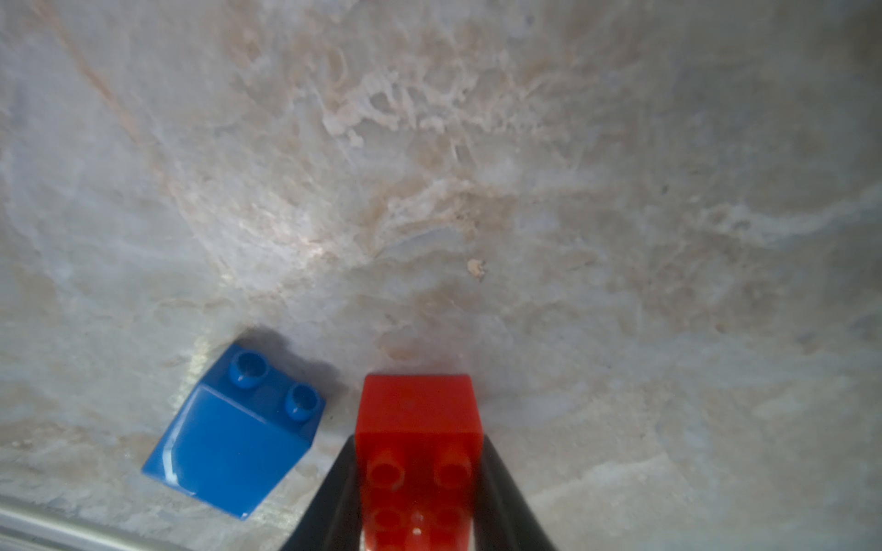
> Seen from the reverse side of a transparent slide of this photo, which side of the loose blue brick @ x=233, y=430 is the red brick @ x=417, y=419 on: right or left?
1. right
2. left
2
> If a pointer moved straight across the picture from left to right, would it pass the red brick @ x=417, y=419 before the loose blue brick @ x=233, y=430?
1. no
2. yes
1
